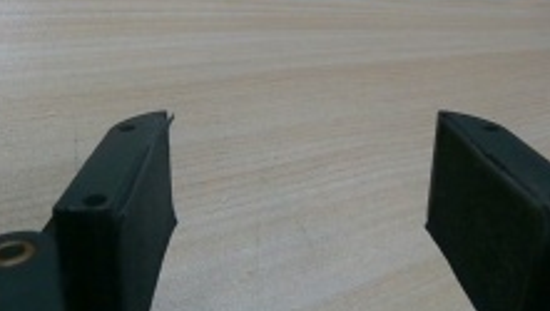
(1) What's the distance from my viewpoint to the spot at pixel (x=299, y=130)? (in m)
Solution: 0.179 metres.
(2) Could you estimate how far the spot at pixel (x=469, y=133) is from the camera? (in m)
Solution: 0.091 metres.
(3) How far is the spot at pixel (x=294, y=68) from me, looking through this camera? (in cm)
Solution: 19.8 centimetres.
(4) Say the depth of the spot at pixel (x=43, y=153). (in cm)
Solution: 13.7 centimetres.
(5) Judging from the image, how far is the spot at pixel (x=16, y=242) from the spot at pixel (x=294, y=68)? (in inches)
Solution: 5.6 inches.
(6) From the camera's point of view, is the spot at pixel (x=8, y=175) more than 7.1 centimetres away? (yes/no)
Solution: Yes.
